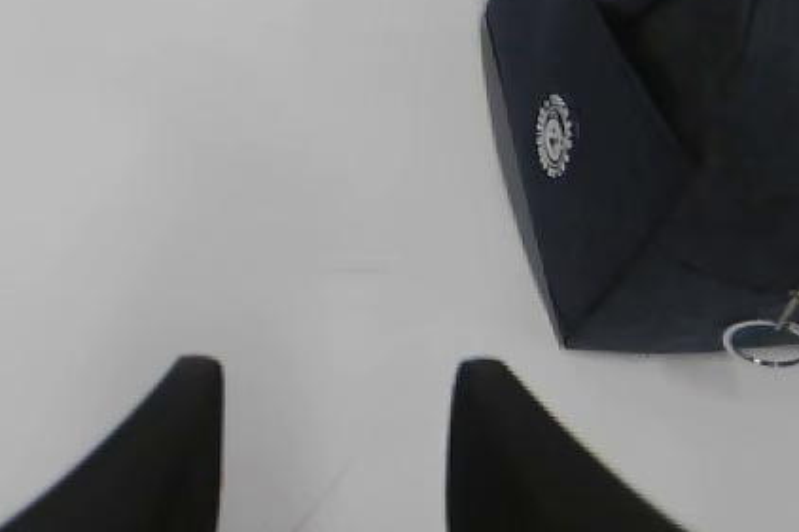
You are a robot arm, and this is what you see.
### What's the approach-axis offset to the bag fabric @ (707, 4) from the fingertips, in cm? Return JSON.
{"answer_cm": 18.5}

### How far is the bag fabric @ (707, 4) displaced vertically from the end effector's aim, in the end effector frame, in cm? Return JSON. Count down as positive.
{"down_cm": -1.5}

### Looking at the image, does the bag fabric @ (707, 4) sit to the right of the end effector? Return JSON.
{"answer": true}

